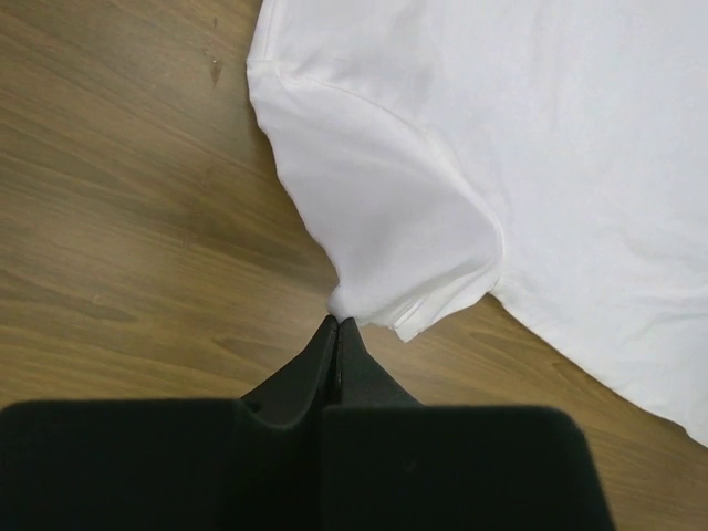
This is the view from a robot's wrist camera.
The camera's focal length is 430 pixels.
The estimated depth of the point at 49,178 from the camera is two hundred thirty-five millimetres.
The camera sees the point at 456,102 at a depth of two hundred ninety millimetres.
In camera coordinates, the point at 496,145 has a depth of three hundred eight millimetres.
